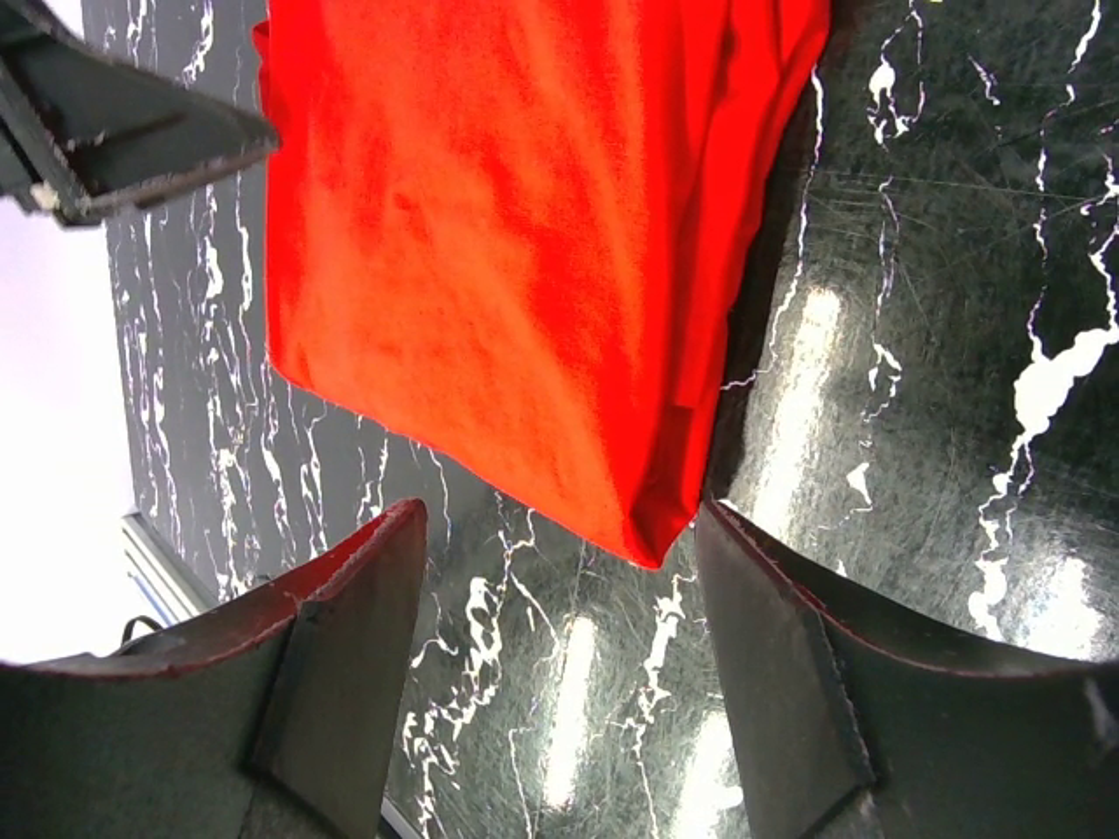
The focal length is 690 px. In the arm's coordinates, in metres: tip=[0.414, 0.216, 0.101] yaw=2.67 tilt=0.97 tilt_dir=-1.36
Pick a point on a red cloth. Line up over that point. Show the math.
Red cloth: at (514, 187)
Going straight down, the gripper lands at: (755, 450)
Error right in the picture ≈ -0.063 m
Error up in the picture ≈ 0.081 m
Picture right, in the arm's axes = (cos(yaw), sin(yaw)) = (cos(2.67), sin(2.67)) = (-0.891, 0.454)
Picture up, in the arm's axes = (-sin(yaw), cos(yaw)) = (-0.454, -0.891)
Move = error right × picture right + error up × picture up = -0.063 × (-0.891, 0.454) + 0.081 × (-0.454, -0.891) = (0.019, -0.101) m
Target = tip + move = (0.414, 0.216) + (0.019, -0.101) = (0.433, 0.115) m
Length of the move = √(0.019² + (-0.101)²) = 0.103 m
Lined up before the move (within 0.02 m)? 0.103 ≥ 0.02, so no
